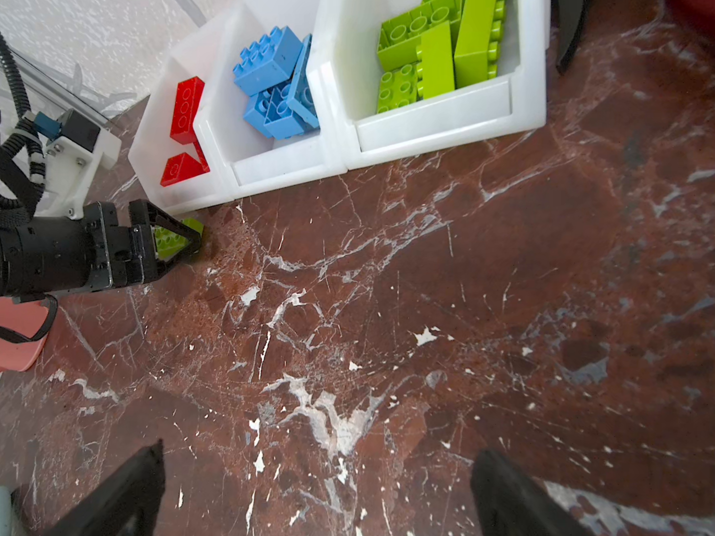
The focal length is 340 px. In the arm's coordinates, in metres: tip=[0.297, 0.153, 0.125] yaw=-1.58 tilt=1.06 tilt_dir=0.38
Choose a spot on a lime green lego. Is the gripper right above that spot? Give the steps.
Lime green lego: at (437, 83)
Where the gripper would land: (430, 457)
Offset right in the picture ≈ 0.050 m
Offset up in the picture ≈ 0.202 m
Picture right, in the arm's axes = (cos(yaw), sin(yaw)) = (cos(-1.58), sin(-1.58)) = (-0.009, -1.000)
Picture up, in the arm's axes = (-sin(yaw), cos(yaw)) = (1.000, -0.009)
Move = offset right × picture right + offset up × picture up = 0.050 × (-0.009, -1.000) + 0.202 × (1.000, -0.009) = (0.202, -0.052) m
Goal = tip + move = (0.297, 0.153) + (0.202, -0.052) = (0.499, 0.101) m
Length of the move = √(0.202² + (-0.052)²) = 0.209 m
Lined up (within 0.02 m)? 0.209 ≥ 0.02, so no
